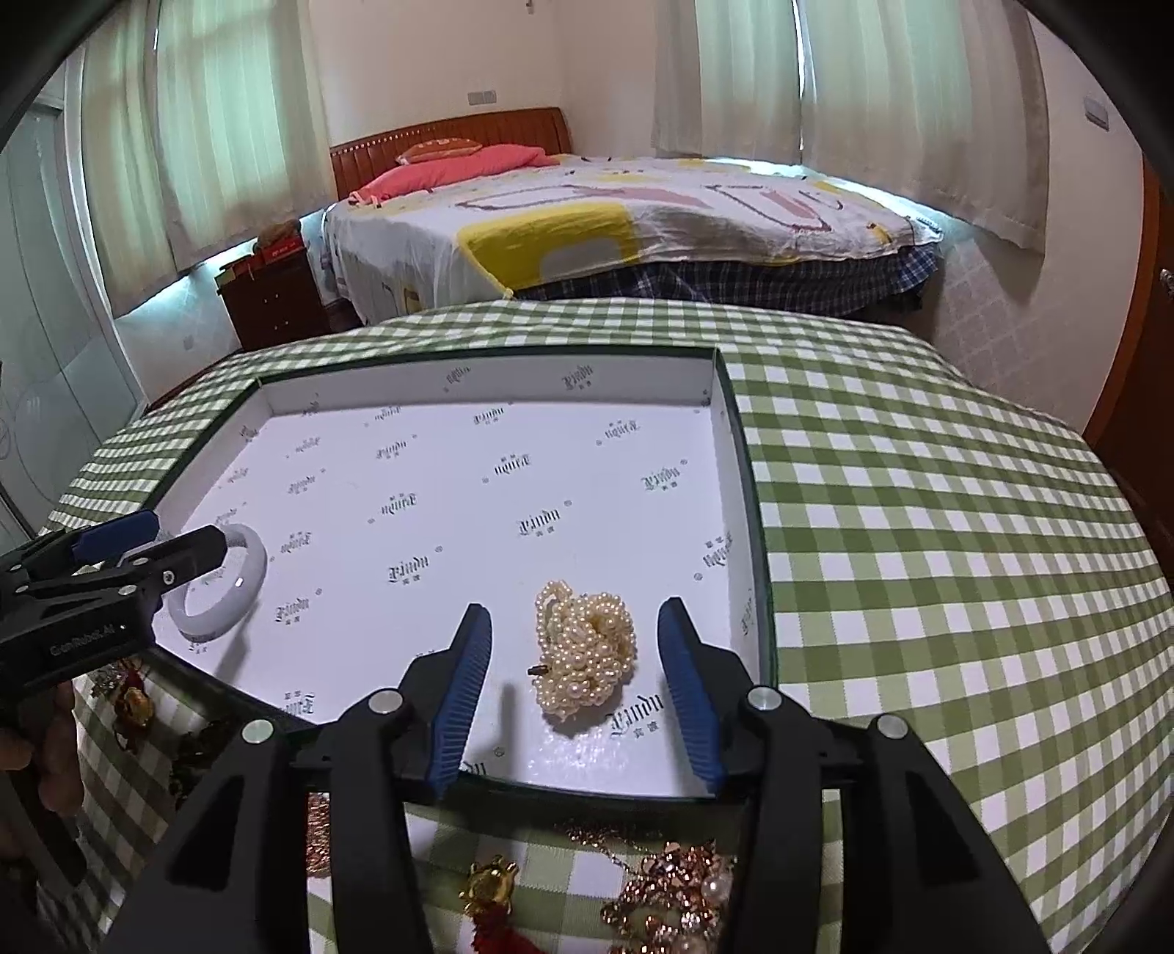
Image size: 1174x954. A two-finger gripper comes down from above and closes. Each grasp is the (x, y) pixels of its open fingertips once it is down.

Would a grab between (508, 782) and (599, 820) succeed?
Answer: No

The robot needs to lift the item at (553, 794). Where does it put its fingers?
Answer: [[577, 847], [591, 763]]

